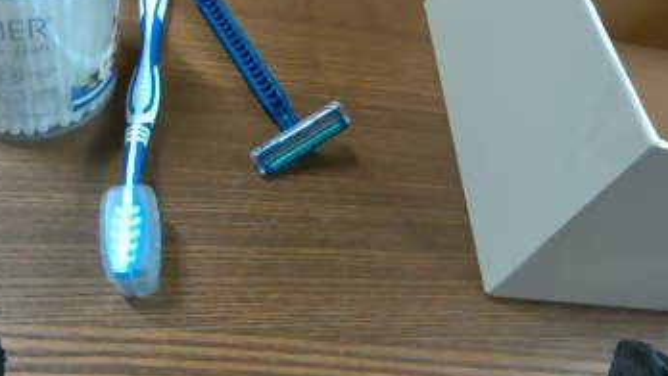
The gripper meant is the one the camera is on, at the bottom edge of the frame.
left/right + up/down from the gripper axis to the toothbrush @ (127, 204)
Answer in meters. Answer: 0.062 m left and 0.038 m down
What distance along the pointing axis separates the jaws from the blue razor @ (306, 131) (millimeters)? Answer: ~168 mm
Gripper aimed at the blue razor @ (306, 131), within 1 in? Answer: no
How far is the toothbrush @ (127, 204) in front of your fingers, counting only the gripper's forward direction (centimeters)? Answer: ~11.3 cm
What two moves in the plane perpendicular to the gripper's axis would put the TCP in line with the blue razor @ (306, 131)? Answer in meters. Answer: 0.002 m left and 0.036 m down
